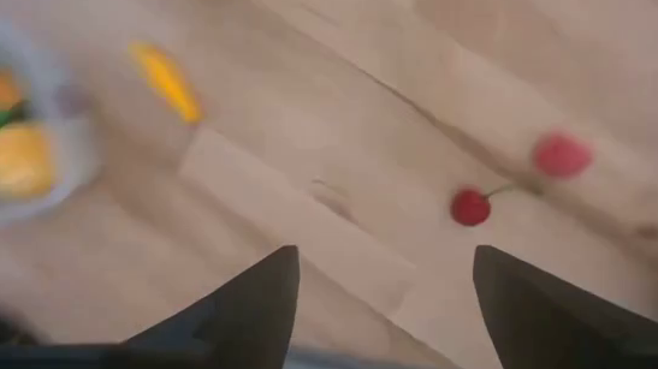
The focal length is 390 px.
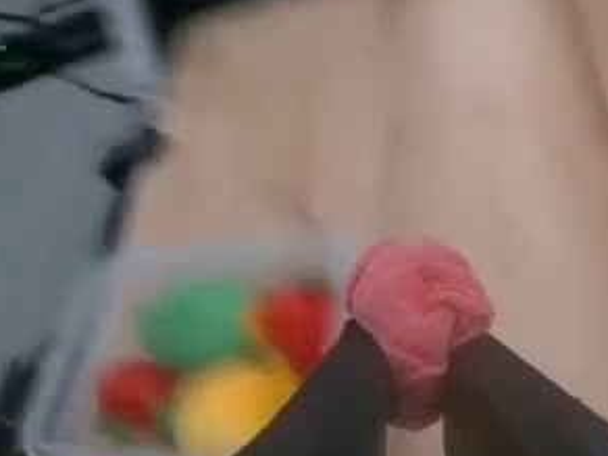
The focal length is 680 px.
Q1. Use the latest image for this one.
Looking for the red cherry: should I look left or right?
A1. Left

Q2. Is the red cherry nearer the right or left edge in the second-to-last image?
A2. Right

